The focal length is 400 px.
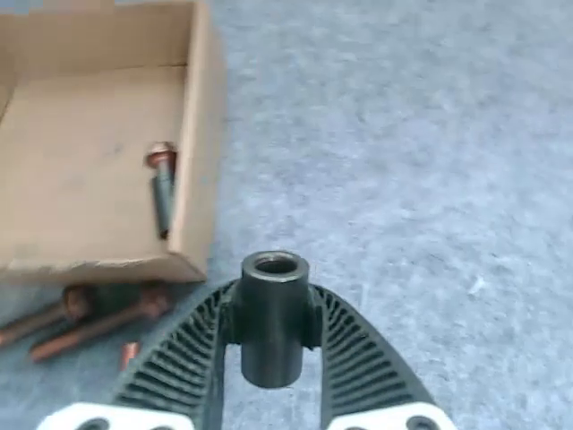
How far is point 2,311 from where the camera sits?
0.224m

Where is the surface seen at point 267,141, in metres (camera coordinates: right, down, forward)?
(-0.019, -0.046, 0.254)

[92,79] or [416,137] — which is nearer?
[416,137]

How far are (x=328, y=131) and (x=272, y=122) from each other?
0.036m

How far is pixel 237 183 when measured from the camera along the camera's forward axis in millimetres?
244

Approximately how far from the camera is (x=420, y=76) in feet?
0.871

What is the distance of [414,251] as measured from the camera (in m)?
0.221

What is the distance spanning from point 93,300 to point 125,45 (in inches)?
7.01

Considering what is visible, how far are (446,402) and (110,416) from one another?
168 millimetres

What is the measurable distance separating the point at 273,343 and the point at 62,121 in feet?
0.780

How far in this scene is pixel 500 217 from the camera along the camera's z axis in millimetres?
225

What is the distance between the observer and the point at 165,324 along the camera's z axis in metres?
0.216

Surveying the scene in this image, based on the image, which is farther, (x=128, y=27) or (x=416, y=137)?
(x=128, y=27)

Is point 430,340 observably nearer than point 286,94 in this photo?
Yes

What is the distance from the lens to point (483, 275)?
0.699ft

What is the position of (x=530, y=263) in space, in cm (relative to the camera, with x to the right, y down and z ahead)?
(12.3, 2.5, 21.4)

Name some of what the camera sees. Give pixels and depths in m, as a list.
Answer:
- black sleeve [272, 334]: 0.110 m

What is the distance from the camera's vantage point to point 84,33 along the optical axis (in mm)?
276
